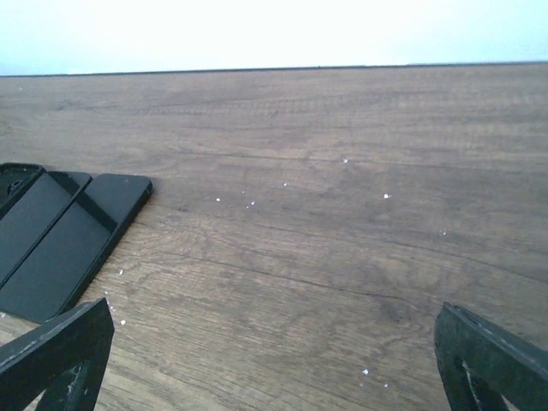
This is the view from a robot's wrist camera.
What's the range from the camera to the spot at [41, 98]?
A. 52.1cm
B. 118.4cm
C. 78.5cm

A. 52.1cm

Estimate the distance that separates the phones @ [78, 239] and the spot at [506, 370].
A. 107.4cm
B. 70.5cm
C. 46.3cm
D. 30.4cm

D. 30.4cm

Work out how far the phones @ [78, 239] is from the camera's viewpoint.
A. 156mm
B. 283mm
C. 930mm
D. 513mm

B. 283mm

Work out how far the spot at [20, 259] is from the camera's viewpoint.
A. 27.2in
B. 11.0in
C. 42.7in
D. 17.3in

B. 11.0in

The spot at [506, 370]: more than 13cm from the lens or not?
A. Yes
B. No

B. No

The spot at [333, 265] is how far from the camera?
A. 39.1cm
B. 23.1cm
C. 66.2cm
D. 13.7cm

B. 23.1cm

